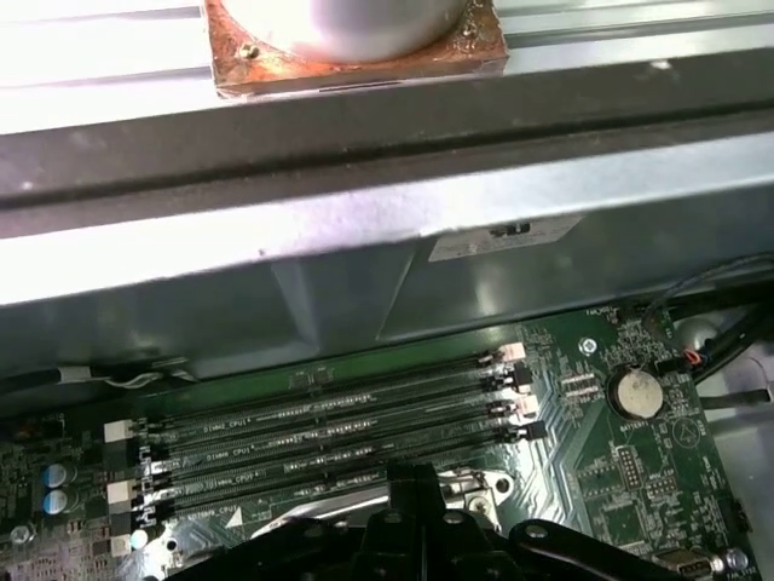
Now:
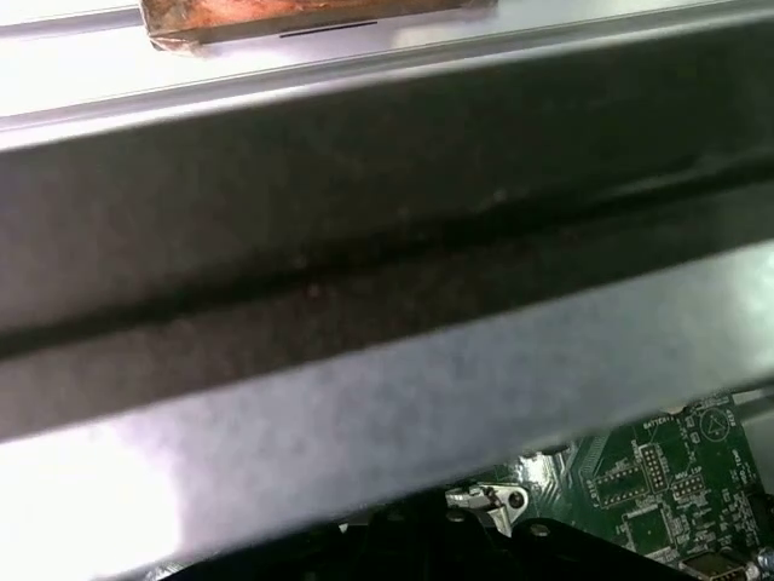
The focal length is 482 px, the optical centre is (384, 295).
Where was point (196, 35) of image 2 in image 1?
[252, 88]
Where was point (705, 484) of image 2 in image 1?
[677, 486]
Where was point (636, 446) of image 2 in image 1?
[613, 446]
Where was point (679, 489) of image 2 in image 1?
[652, 488]
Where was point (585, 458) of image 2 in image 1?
[566, 453]
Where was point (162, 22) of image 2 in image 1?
[227, 77]
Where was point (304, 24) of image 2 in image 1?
[340, 82]
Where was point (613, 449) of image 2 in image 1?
[592, 447]
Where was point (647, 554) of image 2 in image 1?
[622, 546]
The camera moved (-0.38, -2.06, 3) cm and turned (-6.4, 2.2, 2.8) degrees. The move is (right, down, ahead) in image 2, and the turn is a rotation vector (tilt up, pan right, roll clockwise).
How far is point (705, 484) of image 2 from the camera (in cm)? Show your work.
Match in image 1: (677, 486)
Lens distortion: small
Corrected for the turn = (677, 486) rotated by (6.4, -2.2, -2.8) degrees = (650, 410)
Parallax in y = 410 - 484 = -74 px
Pixels from centre = 410 - 295 = 115 px
Depth = (focal length * move down - pixels from centre * move ahead) / parallax = (482 * (-2.06) - 115 * 3) / (-74) = (-992.92 - 345) / (-74) = -1337.92 / (-74) = 18.1 cm
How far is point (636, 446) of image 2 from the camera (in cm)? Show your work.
Match in image 1: (613, 446)
Lens distortion: small
Corrected for the turn = (613, 446) rotated by (6.4, -2.2, -2.8) degrees = (591, 376)
Parallax in y = 376 - 446 = -70 px
Pixels from centre = 376 - 295 = 81 px
Depth = (focal length * move down - pixels from centre * move ahead) / parallax = (482 * (-2.06) - 81 * 3) / (-70) = (-992.92 - 243) / (-70) = -1235.92 / (-70) = 17.7 cm
